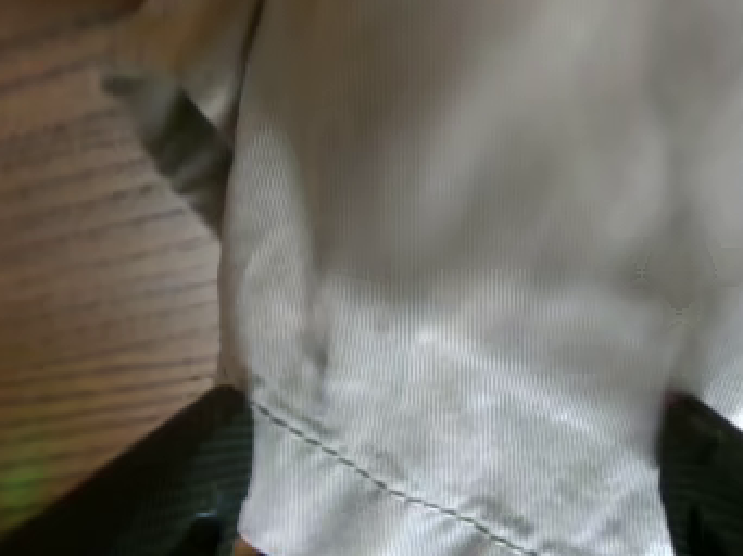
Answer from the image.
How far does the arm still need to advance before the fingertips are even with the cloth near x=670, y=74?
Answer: Roughly 0.8 centimeters.
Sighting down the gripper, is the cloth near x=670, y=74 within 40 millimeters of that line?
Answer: Nope.
